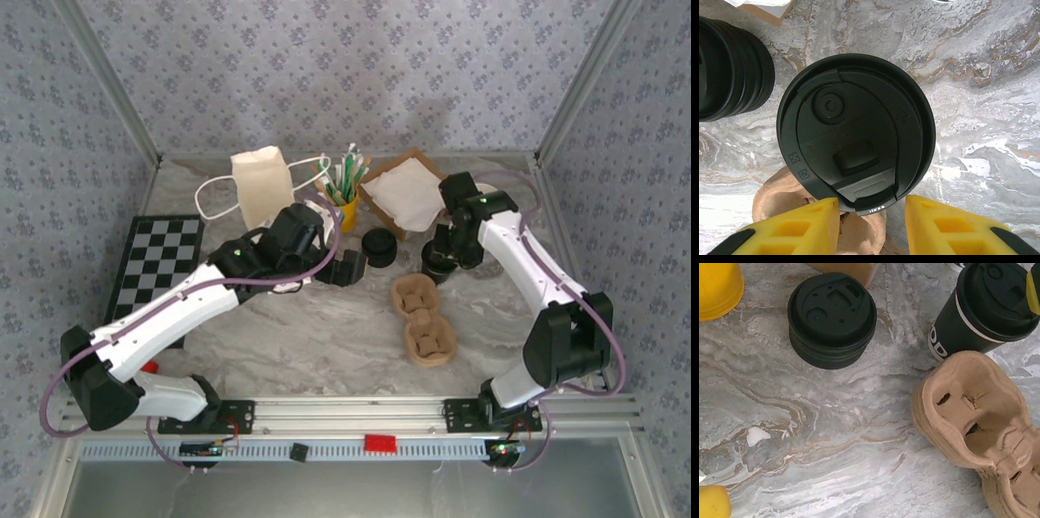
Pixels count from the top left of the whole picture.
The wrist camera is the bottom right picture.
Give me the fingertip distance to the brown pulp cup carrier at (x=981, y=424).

275 millimetres

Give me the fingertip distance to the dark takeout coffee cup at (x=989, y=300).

240 millimetres

